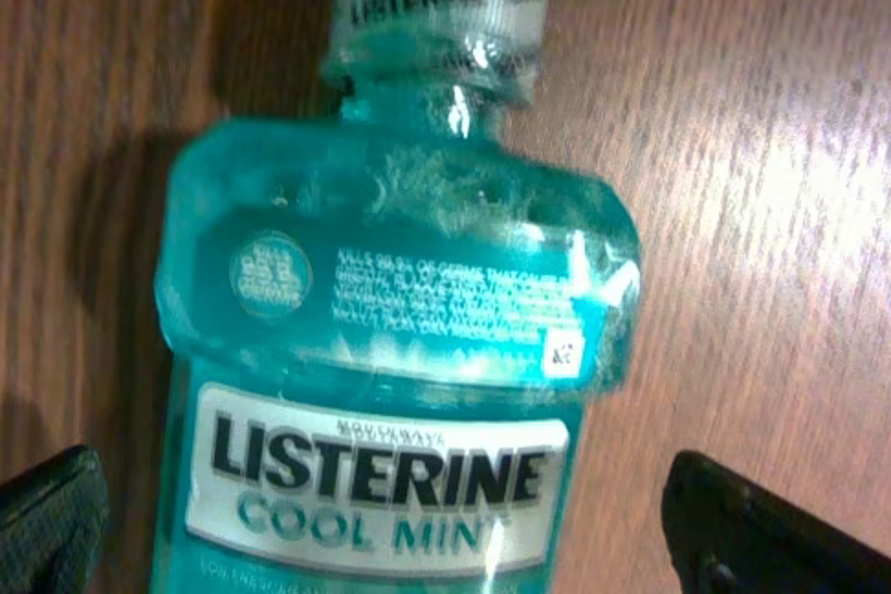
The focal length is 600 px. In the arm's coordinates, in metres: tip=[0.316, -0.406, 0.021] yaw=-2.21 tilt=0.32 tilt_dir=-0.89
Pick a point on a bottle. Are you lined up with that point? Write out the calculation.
Bottle: at (396, 279)
Going straight down, the gripper lands at: (380, 480)
Error right in the picture ≈ 0.002 m
Error up in the picture ≈ 0.035 m
Picture right, in the arm's axes = (cos(yaw), sin(yaw)) = (cos(-2.21), sin(-2.21)) = (-0.597, -0.803)
Picture up, in the arm's axes = (-sin(yaw), cos(yaw)) = (0.803, -0.597)
Move = error right × picture right + error up × picture up = 0.002 × (-0.597, -0.803) + 0.035 × (0.803, -0.597) = (0.027, -0.023) m
New position = tip + move = (0.316, -0.406) + (0.027, -0.023) = (0.343, -0.429) m
Length of the move = √(0.027² + (-0.023)²) = 0.035 m
Lined up (within 0.02 m)? 0.035 ≥ 0.02, so no
